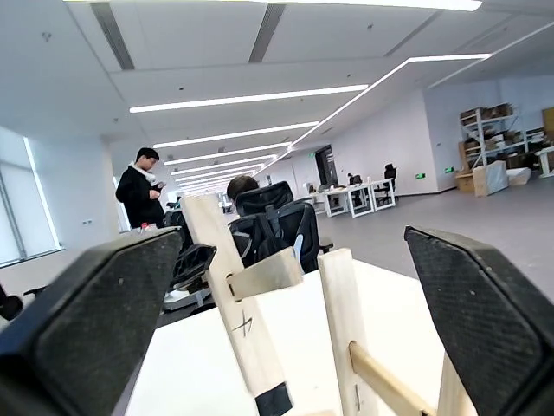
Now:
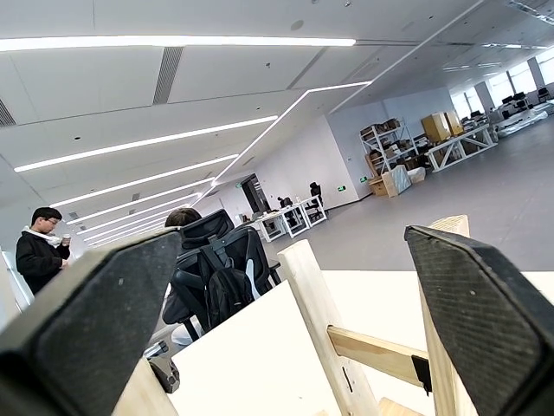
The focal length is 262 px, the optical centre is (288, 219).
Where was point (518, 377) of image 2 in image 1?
on the gripper
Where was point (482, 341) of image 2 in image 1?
on the gripper
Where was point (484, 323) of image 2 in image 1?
on the gripper
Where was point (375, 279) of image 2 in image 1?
hidden
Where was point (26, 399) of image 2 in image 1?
on the gripper
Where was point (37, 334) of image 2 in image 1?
on the gripper
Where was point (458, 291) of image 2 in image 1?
on the gripper
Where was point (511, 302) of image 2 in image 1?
on the gripper
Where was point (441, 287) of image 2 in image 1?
on the gripper
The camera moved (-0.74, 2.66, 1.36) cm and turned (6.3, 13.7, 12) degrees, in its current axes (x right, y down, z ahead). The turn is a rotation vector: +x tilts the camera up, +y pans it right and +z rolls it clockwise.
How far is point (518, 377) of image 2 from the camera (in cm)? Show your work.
Same point in image 1: it moves with the camera, so can't triangulate
Estimated depth ≈ 5.3 cm
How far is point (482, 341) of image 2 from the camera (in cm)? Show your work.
Same point in image 1: it moves with the camera, so can't triangulate
Estimated depth ≈ 6.3 cm
